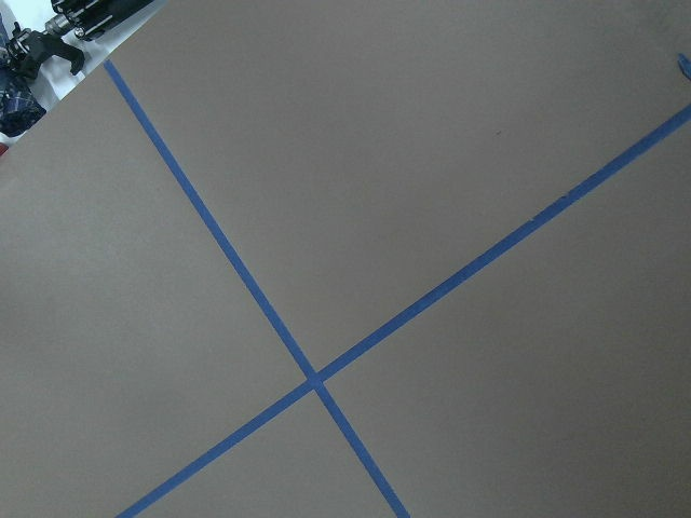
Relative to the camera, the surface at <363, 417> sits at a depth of 0.445 metres.
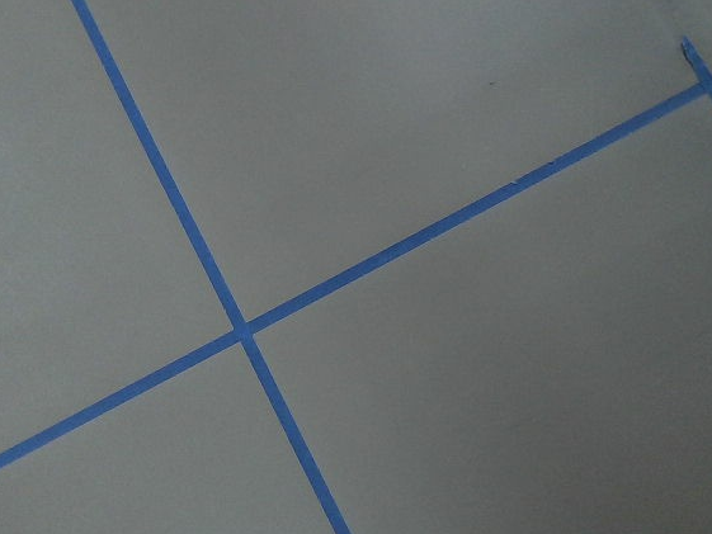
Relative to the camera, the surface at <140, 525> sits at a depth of 0.434 metres.
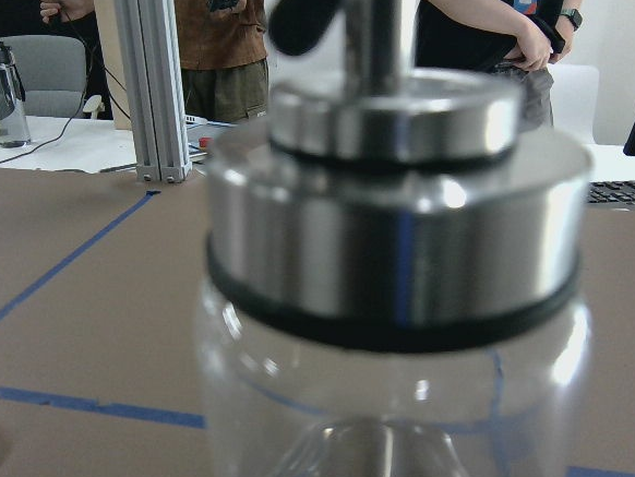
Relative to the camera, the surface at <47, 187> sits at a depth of 0.659 metres.
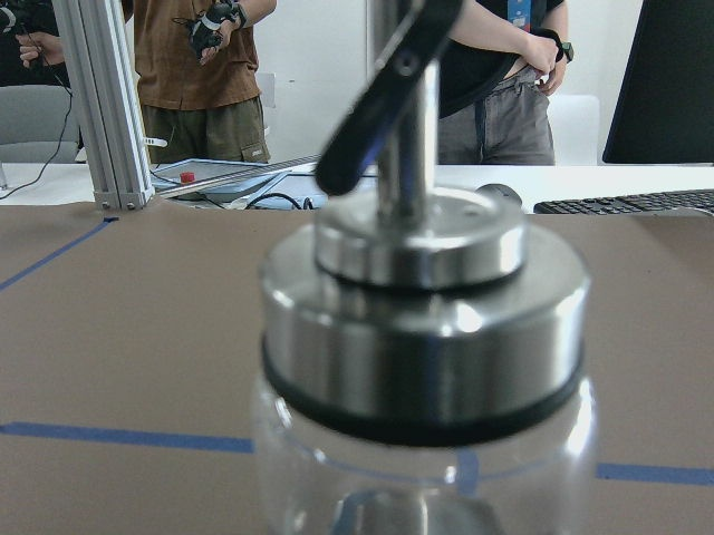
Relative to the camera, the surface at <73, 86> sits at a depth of 0.581 metres.
